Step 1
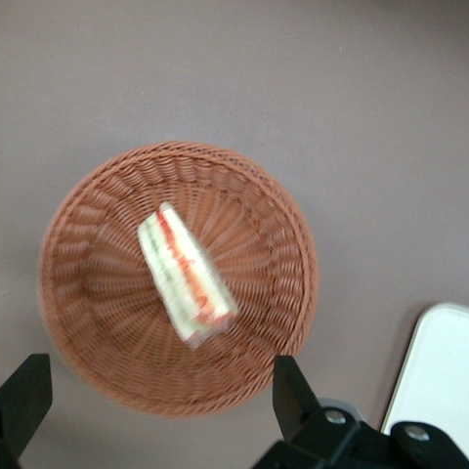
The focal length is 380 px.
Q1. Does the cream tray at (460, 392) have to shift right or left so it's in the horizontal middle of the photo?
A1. left

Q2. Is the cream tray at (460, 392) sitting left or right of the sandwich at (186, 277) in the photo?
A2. right

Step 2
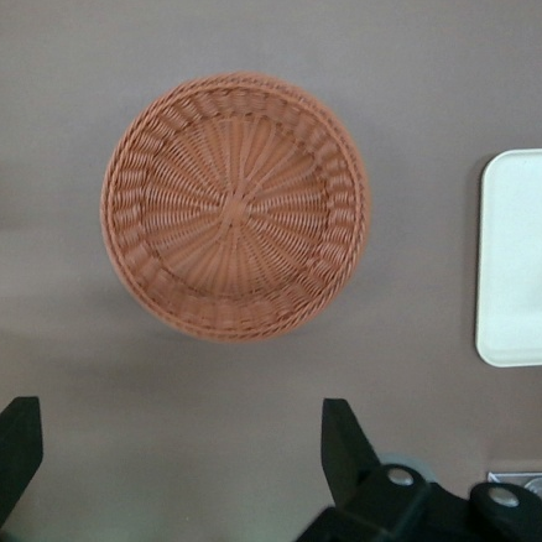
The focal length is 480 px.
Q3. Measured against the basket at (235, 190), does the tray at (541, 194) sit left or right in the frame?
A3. right

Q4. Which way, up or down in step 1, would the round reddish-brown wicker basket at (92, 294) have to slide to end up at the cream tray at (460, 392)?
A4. down

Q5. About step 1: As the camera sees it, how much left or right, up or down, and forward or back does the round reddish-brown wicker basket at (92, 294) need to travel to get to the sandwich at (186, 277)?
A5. right by 11.0 cm, up by 2.9 cm, back by 9.5 cm

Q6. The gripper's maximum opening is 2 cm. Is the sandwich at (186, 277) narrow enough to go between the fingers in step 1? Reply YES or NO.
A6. NO

